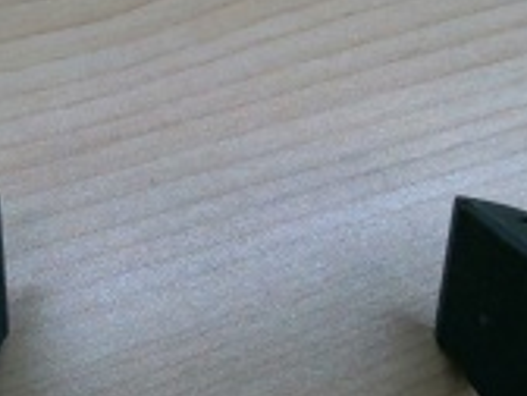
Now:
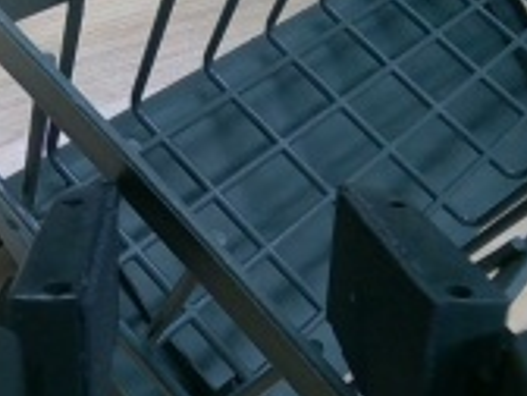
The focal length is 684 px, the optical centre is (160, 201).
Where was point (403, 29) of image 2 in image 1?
out of view
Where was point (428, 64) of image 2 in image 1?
out of view
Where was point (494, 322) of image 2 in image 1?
on the gripper
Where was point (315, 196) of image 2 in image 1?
out of view
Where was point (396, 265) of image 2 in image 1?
on the gripper
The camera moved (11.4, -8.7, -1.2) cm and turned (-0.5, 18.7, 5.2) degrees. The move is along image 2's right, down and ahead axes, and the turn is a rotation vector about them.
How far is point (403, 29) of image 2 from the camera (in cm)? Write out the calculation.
Match in image 1: out of view, so can't triangulate
Depth ~ 25.2 cm
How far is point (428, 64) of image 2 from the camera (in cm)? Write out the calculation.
Match in image 1: out of view, so can't triangulate
Depth ~ 24.4 cm
